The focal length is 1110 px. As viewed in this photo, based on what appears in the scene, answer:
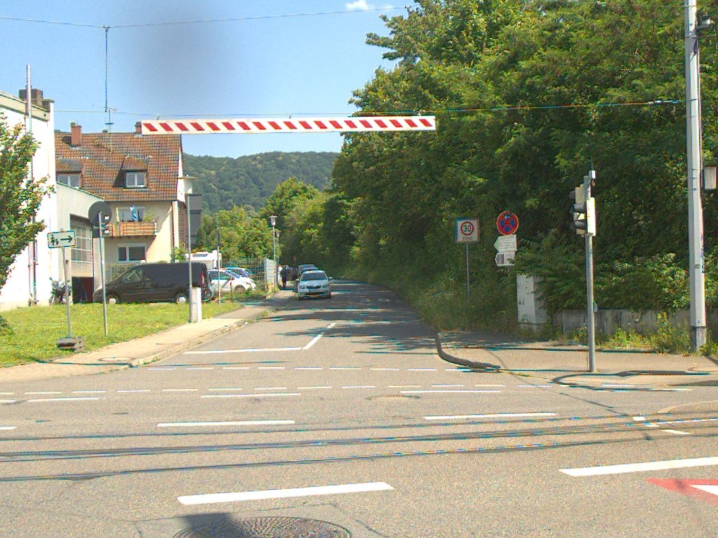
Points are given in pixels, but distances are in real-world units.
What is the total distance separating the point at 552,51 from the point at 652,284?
19.0 ft

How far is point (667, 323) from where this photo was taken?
22.8 meters

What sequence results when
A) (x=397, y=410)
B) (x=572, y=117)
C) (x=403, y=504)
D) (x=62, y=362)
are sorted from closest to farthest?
(x=403, y=504) < (x=397, y=410) < (x=62, y=362) < (x=572, y=117)

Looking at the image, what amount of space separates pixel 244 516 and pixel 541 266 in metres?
19.9

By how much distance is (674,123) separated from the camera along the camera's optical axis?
2331 cm

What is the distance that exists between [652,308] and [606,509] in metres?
16.7

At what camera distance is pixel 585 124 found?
27537 mm

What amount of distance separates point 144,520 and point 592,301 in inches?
542

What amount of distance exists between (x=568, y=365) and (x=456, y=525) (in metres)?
13.7

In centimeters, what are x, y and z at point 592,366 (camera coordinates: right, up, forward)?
(413, -164, 1966)

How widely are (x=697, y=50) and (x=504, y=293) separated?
7.62 meters

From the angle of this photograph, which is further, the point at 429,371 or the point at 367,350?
the point at 367,350

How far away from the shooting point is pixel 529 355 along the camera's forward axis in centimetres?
2154

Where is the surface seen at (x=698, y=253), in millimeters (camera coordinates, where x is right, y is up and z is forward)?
(6510, 285, 21226)

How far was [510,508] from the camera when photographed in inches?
282

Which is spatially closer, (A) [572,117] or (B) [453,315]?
(A) [572,117]

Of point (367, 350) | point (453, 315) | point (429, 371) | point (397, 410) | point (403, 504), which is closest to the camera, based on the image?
point (403, 504)

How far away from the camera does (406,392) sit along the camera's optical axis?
16122 mm

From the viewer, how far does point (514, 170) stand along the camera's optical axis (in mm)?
27899

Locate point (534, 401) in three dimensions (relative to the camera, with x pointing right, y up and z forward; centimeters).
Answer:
(225, -162, 1423)

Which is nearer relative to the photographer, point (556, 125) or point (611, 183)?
point (611, 183)

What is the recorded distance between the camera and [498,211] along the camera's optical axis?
2927 centimetres

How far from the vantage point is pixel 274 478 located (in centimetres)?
834
